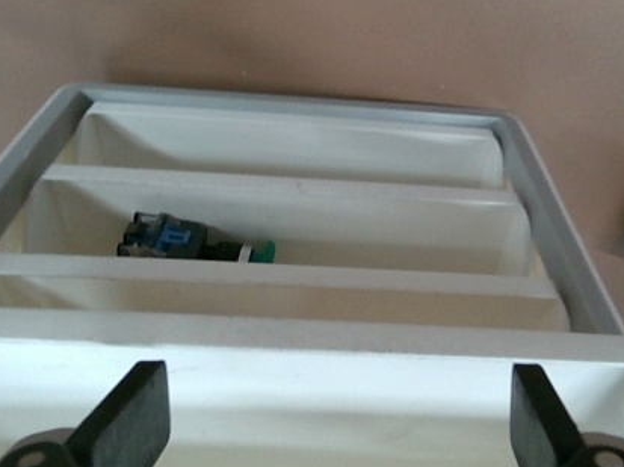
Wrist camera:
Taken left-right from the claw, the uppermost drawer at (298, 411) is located 16 millimetres to the left.
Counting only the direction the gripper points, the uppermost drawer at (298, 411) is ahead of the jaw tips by 29 millimetres.
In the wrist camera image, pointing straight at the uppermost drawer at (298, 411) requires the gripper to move down.
